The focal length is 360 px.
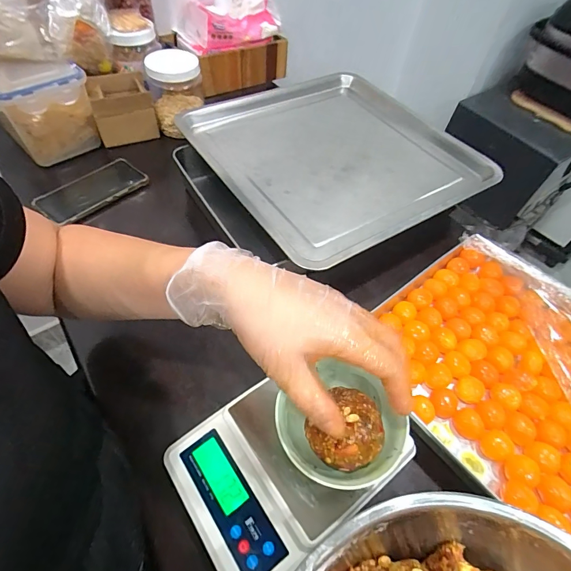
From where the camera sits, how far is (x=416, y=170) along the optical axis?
0.58 m

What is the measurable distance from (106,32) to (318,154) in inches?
16.76

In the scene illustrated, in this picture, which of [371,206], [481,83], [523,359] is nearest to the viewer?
[523,359]

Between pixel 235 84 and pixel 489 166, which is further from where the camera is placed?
pixel 235 84

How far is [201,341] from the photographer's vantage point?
0.44m

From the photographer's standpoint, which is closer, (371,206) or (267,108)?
(371,206)

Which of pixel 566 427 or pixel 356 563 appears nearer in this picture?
pixel 356 563

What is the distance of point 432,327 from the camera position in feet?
1.52

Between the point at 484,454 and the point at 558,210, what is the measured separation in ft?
4.94

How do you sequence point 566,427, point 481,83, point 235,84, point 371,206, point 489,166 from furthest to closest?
point 481,83, point 235,84, point 489,166, point 371,206, point 566,427

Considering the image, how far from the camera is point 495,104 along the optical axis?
1.14 metres

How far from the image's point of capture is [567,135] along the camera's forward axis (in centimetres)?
109.2

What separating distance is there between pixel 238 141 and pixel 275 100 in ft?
0.49

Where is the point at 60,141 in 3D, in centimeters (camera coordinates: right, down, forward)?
(-39.0, -25.0, 62.2)

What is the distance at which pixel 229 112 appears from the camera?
63.3 centimetres

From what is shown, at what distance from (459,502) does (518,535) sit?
0.172 feet

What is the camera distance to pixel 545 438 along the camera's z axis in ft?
1.27

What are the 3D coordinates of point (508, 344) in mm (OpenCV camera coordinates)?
(281, 74, 453)

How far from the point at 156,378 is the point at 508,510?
35.4 centimetres

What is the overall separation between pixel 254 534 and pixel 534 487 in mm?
283

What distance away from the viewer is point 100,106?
61.5 cm

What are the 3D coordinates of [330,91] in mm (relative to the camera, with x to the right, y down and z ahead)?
(90, -388, 721)

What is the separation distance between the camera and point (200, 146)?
0.56 meters
